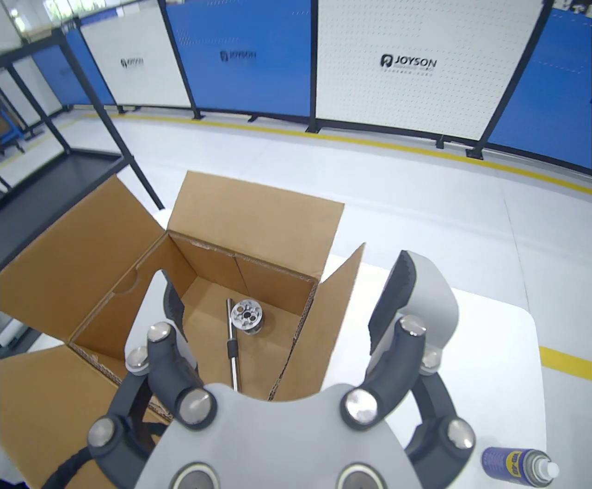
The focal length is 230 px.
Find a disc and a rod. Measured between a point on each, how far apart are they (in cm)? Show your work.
Disc: at (247, 316), depth ≈ 43.7 cm
Rod: at (232, 345), depth ≈ 41.6 cm
Offset in the image plane ≈ 5.1 cm
Depth offset = 43.7 - 41.6 = 2.1 cm
Straight-line distance = sqrt(offset in the image plane^2 + depth offset^2) = sqrt(5.1^2 + 2.1^2) = 5.5 cm
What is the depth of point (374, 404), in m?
0.058
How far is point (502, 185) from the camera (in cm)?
156.1
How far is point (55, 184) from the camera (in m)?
0.682
